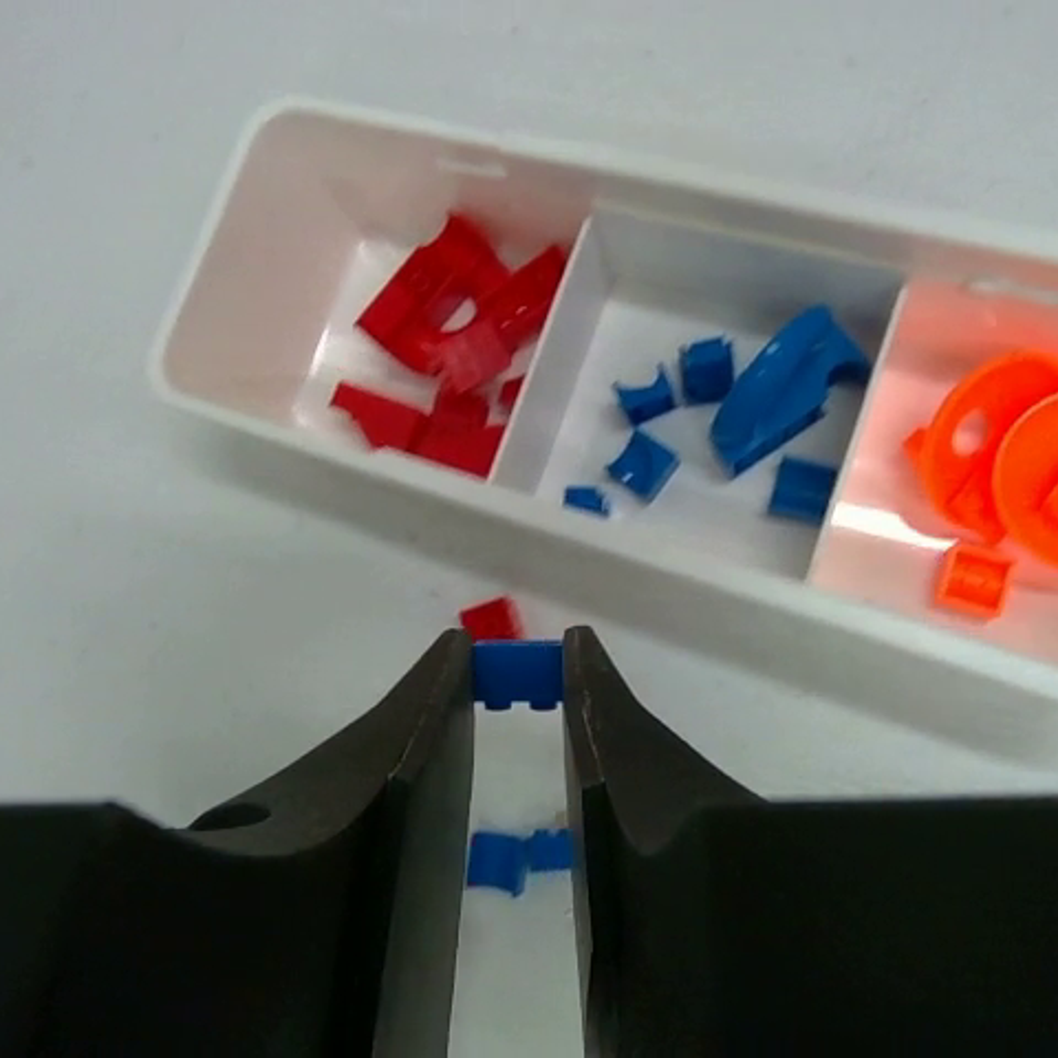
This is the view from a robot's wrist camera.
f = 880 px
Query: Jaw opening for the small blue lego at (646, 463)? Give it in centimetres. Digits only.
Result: 1.6
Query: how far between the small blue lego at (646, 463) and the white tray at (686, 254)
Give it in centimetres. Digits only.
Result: 6.0
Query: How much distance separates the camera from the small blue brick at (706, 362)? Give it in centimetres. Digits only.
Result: 24.1
